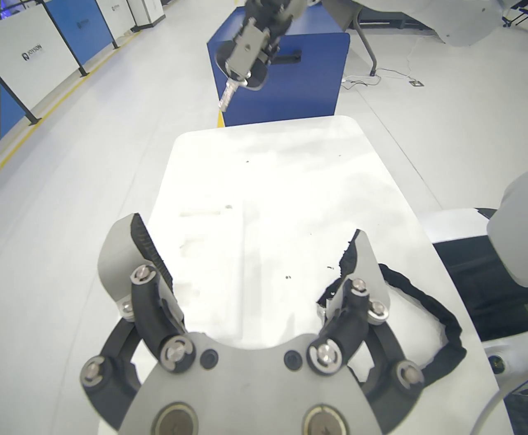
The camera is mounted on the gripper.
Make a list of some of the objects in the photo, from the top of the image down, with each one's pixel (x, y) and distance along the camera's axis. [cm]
1. blue cabinet: [309, 87], 61.6 cm
2. black fabric strap: [448, 358], 25.1 cm

